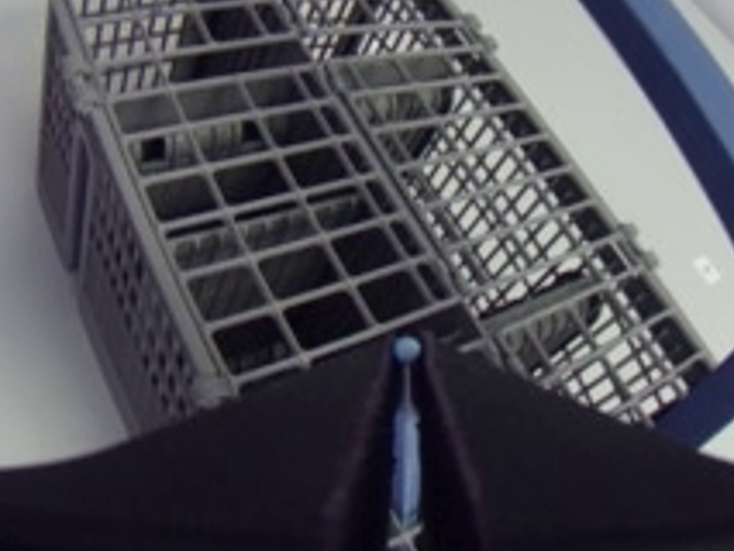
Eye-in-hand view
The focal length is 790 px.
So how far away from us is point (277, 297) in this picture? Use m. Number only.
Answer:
0.202
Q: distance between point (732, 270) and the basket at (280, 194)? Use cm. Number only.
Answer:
34.9
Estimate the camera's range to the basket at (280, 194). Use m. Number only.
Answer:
0.216
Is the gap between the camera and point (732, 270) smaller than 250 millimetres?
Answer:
nope
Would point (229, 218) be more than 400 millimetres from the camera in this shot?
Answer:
nope
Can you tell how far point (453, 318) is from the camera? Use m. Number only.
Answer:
0.206
